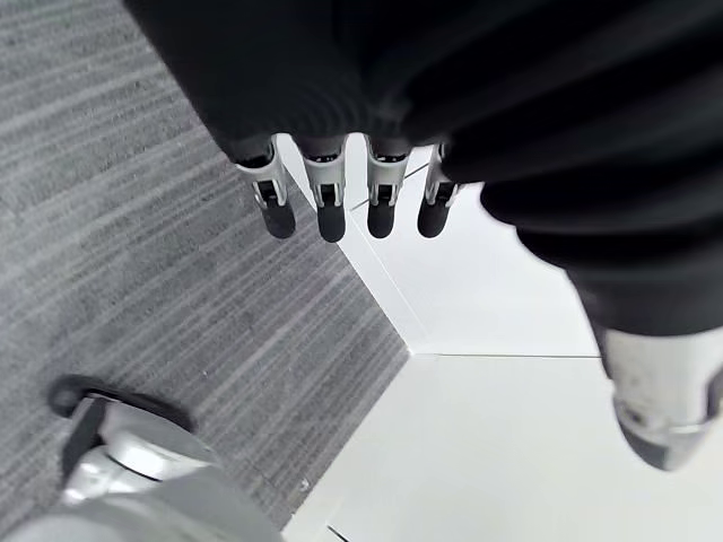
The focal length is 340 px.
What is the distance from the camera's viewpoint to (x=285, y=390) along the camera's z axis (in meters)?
0.673

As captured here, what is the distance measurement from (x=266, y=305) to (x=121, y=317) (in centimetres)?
23.2

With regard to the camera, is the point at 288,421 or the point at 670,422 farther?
the point at 288,421

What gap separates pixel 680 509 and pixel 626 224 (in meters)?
0.443

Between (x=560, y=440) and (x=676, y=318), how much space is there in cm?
47.8

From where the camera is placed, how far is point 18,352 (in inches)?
18.09

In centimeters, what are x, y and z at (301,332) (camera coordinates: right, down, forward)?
(-14.7, 11.7, 71.0)

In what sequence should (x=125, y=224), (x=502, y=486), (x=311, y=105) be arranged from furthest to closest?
1. (x=125, y=224)
2. (x=502, y=486)
3. (x=311, y=105)

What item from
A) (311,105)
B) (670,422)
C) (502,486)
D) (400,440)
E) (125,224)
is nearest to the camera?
(311,105)

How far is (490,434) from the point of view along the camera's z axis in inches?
21.15

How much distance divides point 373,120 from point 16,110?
69.5 centimetres

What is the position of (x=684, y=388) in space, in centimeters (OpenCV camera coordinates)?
(9.1, 3.3, 9.7)

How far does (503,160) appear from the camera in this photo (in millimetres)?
68

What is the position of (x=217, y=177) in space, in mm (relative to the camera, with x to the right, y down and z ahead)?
(-292, -187, 649)

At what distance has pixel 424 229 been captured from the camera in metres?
0.161

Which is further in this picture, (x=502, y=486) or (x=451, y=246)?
(x=451, y=246)

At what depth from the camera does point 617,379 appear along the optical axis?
11.1 cm

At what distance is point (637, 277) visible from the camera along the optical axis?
66 mm

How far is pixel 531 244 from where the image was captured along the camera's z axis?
3.26 inches

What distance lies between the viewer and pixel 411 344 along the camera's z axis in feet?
2.822

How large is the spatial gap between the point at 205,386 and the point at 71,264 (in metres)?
0.275

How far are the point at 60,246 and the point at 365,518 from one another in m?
0.627

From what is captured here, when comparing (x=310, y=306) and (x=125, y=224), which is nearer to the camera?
(x=125, y=224)
